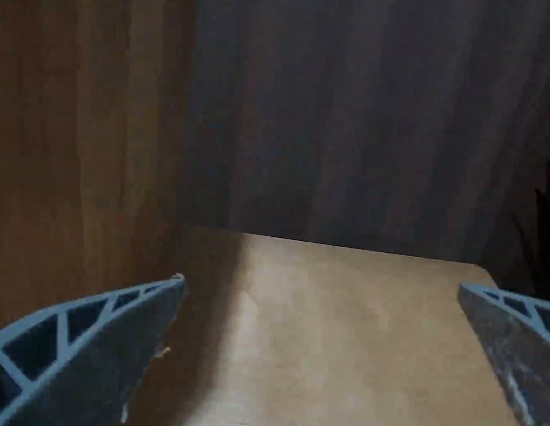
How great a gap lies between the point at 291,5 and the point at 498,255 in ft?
3.047

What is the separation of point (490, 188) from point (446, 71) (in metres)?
0.362

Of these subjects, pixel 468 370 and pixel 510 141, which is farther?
pixel 510 141

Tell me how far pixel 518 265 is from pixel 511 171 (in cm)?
33.5

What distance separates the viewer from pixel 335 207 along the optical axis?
1.078 metres

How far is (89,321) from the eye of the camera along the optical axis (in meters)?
0.087

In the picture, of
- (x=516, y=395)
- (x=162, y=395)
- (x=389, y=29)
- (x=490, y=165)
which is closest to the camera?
(x=516, y=395)

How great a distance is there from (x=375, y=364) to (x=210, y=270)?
205 mm

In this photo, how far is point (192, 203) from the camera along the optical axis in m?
1.086

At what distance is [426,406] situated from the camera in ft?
1.160

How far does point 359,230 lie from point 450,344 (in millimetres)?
692

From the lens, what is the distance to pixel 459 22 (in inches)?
32.91

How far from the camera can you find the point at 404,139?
0.974 metres

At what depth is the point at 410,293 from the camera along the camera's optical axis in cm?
49.3

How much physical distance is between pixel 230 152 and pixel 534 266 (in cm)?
89.5

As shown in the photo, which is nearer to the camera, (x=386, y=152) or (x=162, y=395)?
(x=162, y=395)

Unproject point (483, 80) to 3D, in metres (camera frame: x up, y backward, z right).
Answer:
(0.318, -0.897, 0.508)

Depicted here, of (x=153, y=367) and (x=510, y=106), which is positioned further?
(x=510, y=106)

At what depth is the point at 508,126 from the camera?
951 millimetres

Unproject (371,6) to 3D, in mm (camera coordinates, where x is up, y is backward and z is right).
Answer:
(457, -829, 208)

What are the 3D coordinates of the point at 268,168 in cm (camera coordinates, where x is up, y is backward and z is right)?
(11.1, -103.1, -2.1)

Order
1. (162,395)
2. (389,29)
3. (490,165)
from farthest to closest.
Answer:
(490,165), (389,29), (162,395)

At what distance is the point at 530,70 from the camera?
34.69 inches
